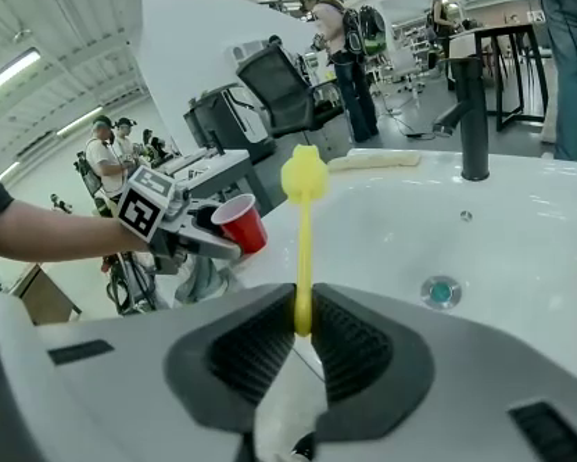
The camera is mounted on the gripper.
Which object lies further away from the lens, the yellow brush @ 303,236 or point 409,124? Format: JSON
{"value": "point 409,124"}
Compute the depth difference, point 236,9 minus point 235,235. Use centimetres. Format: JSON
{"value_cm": 223}
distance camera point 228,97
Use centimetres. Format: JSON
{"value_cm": 218}
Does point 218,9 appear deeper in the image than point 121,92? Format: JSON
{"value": false}
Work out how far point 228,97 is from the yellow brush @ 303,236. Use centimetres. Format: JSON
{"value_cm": 271}
